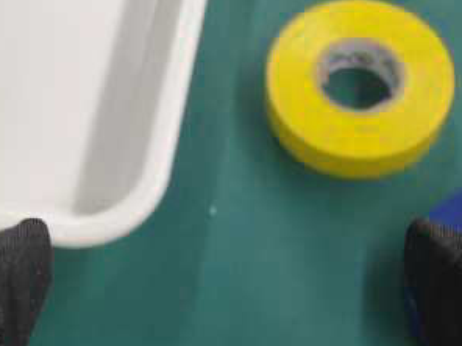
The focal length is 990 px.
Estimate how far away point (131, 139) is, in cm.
39.1
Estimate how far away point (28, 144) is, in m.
0.40
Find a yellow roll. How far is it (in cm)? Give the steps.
Pixel: (348, 33)
Endpoints: (267, 88), (453, 88)
Size in pixels = 453 - 267 = 186 px
Real size ≈ 7.3 cm
Depth = focal length × real size / size in pixels = 990 × 7.3 / 186 = 38.9 cm
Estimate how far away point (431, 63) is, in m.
0.40
